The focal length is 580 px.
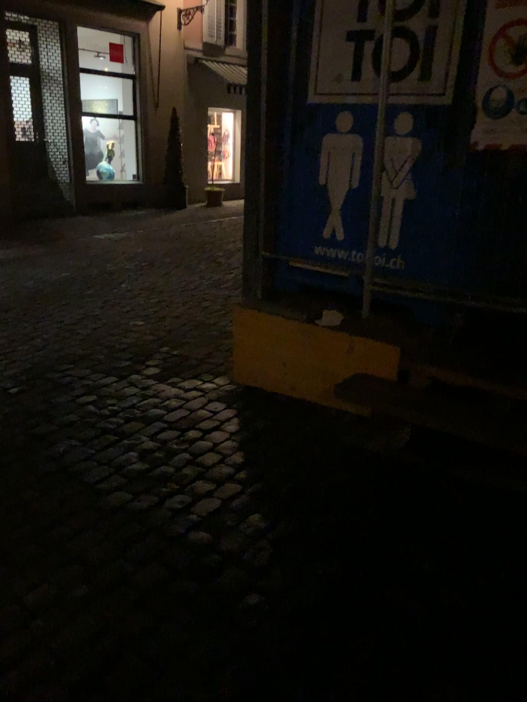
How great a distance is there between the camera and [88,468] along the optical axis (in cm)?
273

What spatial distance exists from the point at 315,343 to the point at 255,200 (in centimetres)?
100

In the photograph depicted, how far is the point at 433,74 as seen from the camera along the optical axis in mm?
2576

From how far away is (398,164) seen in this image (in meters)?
2.79

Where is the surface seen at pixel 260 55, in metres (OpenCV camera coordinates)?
(-0.01, -1.56, 3.13)

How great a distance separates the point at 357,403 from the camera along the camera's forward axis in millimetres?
2756

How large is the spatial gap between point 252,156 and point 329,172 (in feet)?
2.01

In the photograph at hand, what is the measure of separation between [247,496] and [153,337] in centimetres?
231

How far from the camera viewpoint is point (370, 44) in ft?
8.95

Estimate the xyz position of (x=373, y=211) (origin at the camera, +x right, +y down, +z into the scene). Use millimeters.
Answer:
(560, -668, 2934)

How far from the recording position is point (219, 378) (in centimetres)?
369

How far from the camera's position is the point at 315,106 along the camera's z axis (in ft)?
9.77

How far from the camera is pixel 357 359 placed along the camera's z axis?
300cm

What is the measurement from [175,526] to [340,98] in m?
2.15

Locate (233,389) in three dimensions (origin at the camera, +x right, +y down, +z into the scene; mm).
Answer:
(-176, 279, 3508)

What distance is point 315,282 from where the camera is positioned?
11.3 ft

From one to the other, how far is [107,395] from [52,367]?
0.71 meters
